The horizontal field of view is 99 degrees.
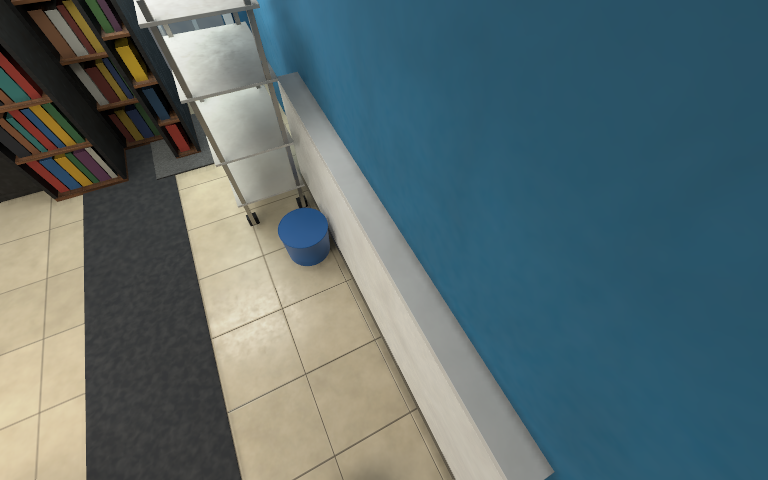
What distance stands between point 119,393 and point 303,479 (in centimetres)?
126.8

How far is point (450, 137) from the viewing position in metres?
0.884

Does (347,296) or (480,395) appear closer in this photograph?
(480,395)

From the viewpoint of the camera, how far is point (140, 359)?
213.8 cm

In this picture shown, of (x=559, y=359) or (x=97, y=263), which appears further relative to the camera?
(x=97, y=263)

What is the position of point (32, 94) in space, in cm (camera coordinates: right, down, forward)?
(-242.9, -100.5, 225.5)

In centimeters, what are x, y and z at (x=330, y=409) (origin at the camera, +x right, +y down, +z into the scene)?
(-33.1, 104.7, 201.7)

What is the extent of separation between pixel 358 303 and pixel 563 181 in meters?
1.959

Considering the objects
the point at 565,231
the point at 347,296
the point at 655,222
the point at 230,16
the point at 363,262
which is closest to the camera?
the point at 655,222

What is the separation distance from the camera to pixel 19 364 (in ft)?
6.922

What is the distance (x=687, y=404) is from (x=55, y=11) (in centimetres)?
384.7

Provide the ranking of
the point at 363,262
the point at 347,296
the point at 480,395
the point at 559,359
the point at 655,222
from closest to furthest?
the point at 655,222 < the point at 559,359 < the point at 480,395 < the point at 363,262 < the point at 347,296

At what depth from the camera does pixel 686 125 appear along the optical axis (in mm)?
408

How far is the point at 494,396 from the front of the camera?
116.5 cm

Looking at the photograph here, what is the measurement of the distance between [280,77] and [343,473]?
250.3cm

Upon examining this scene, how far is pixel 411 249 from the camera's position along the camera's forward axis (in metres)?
1.495

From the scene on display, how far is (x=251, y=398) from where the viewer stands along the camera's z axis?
6.687 feet

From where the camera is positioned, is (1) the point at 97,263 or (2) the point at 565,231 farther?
(1) the point at 97,263

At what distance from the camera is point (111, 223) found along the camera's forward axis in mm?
2722

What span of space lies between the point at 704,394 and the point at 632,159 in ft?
1.274

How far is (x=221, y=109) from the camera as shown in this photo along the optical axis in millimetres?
2436

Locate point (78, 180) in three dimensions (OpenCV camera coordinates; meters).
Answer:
(-2.642, -0.515, 2.823)

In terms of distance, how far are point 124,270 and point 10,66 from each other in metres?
1.467
